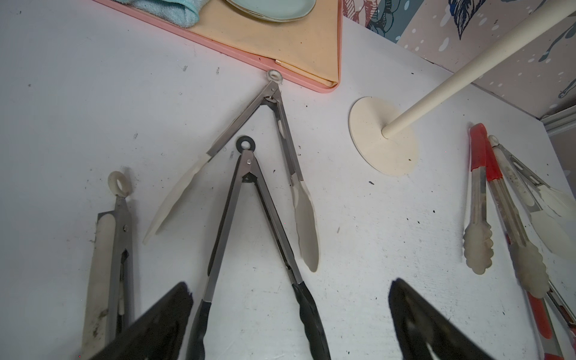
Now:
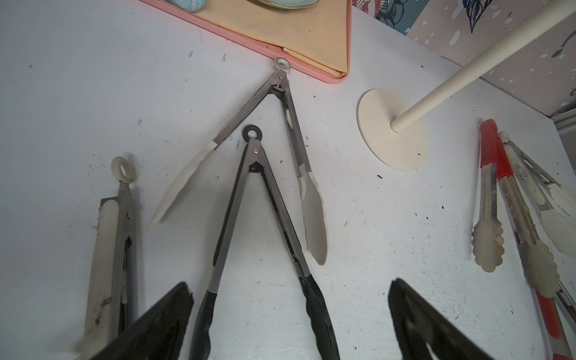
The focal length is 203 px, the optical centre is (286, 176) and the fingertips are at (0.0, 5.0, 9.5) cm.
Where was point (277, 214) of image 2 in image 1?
[270, 222]
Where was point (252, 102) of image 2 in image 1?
[245, 114]
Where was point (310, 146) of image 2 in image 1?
[302, 155]
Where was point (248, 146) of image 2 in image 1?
[241, 157]
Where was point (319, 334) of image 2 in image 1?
[313, 339]
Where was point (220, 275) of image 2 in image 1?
[214, 285]
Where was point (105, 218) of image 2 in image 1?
[102, 232]
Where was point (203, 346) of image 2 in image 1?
[198, 355]
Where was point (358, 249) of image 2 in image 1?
[350, 254]
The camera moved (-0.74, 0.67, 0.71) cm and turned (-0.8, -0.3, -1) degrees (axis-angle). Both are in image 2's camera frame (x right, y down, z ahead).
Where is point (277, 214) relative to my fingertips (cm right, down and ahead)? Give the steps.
In image 1: (270, 222)
Lens distortion: small
With the camera's turn undone = (270, 222) rotated by (0.8, 0.3, 1) degrees = (270, 219)
Disparity in x = 270 - 277 = -7 px, too small to triangulate
Estimated depth ≈ 21.7 cm
Right of the camera ≈ -1.0 cm
Down from the camera ≈ 3.8 cm
From the fingertips = (right, down, depth) - fingertips = (-1.0, 3.8, 21.7) - (0.0, 5.0, 9.5) = (-1.0, -1.2, 12.2) cm
Between the fingers? no
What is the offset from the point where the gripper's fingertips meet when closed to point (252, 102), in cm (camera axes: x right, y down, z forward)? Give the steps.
In image 1: (245, 114)
Lens distortion: small
With the camera's turn undone = (245, 114) rotated by (0.8, 0.3, 1) degrees = (247, 110)
Disparity in y = 110 - 102 = 8 px, too small to triangulate
Estimated depth ≈ 23.5 cm
Right of the camera ≈ -4.0 cm
Down from the camera ≈ -8.0 cm
From the fingertips = (right, down, depth) - fingertips = (-4.0, -8.0, 23.5) - (0.0, 5.0, 9.5) = (-4.0, -13.0, 14.0) cm
Between the fingers? no
